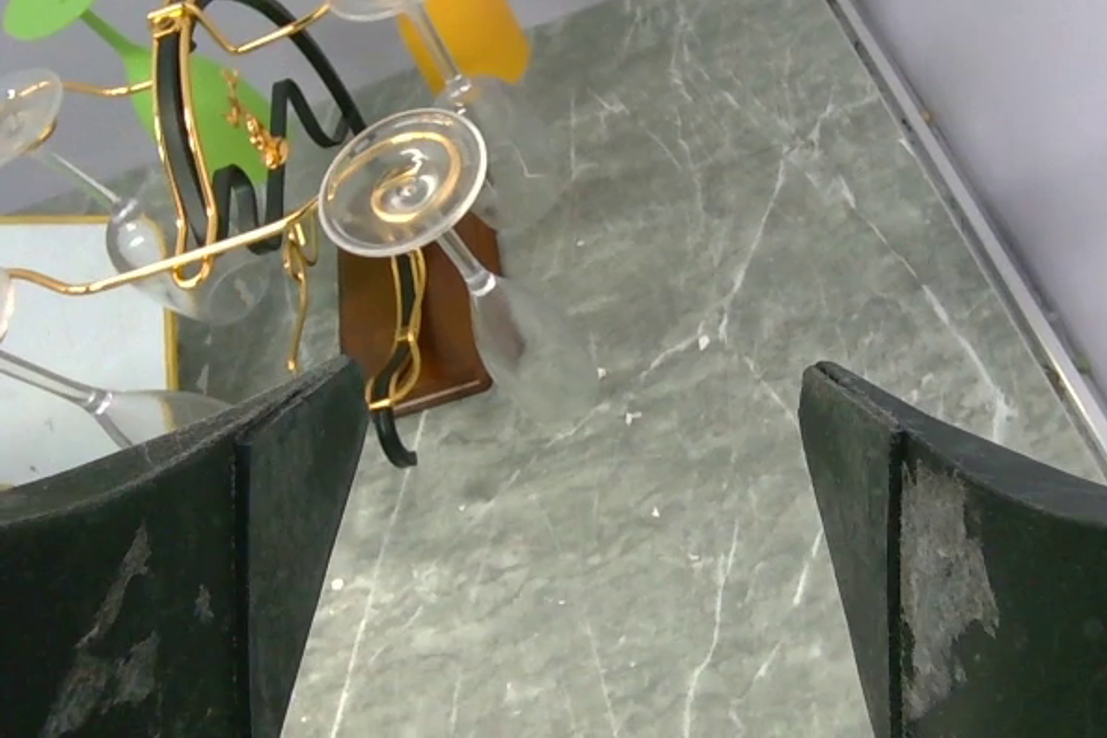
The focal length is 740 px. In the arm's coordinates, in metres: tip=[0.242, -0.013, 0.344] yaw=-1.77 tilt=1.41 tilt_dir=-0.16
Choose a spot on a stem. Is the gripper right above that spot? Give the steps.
Stem: at (478, 280)
Where the gripper would land: (742, 591)
Offset right in the image: about -0.096 m
Offset up in the image: about 0.113 m
Image right, in the arm's axes = (cos(yaw), sin(yaw)) = (cos(-1.77), sin(-1.77)) = (-0.198, -0.980)
Image up, in the arm's axes = (-sin(yaw), cos(yaw)) = (0.980, -0.198)
Move = offset right * image right + offset up * image up = -0.096 * (-0.198, -0.980) + 0.113 * (0.980, -0.198) = (0.130, 0.072) m
Target = tip + move = (0.242, -0.013) + (0.130, 0.072) = (0.372, 0.059) m
Distance to move = sqrt(0.130^2 + 0.072^2) = 0.149 m
Lined up (within 0.02 m)? 0.149 >= 0.02, so no
